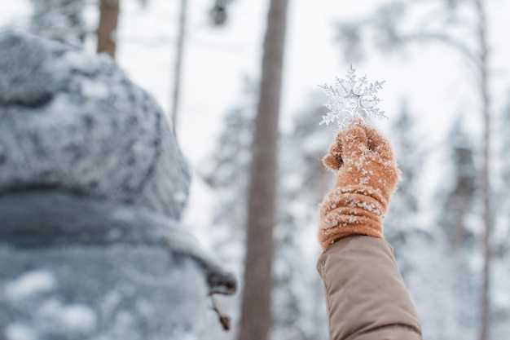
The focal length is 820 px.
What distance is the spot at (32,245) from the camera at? 30.7 inches.
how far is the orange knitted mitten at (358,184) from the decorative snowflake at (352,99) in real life 5.6 inches.
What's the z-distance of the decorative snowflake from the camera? 46.9 inches.
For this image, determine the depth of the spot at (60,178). 31.5 inches.
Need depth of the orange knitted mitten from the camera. 44.1 inches.
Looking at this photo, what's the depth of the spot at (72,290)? 30.6 inches.
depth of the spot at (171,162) 34.6 inches.
